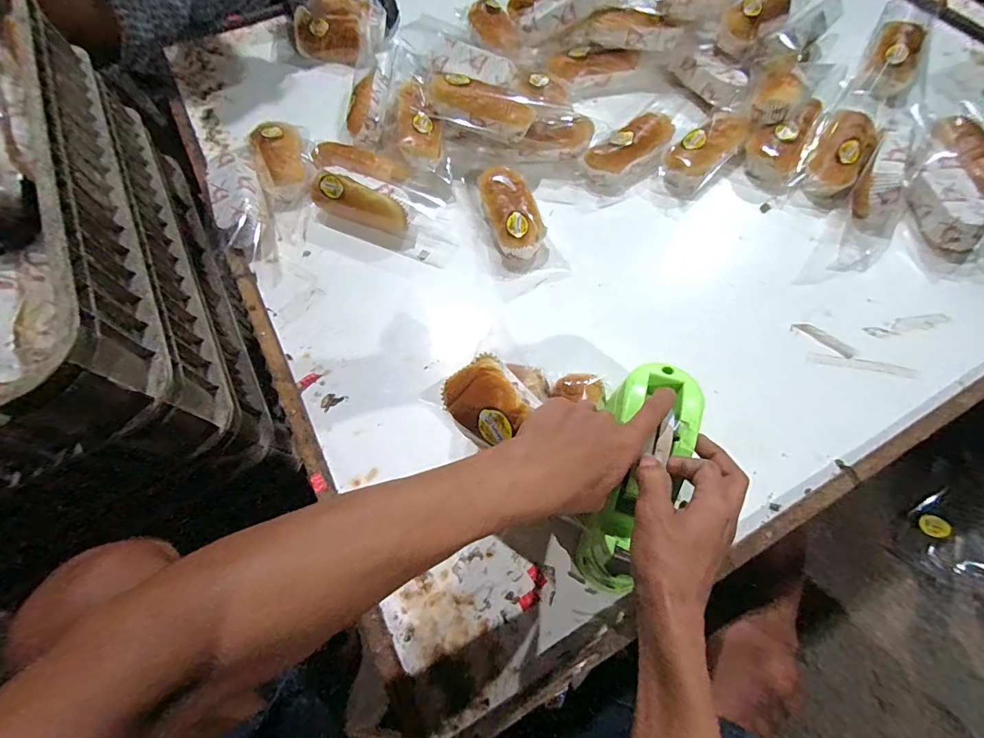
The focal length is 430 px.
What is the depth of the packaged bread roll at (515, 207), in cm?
59.0
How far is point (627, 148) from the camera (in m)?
0.604
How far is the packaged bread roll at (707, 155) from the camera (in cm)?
61.0
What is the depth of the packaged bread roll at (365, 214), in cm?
60.0
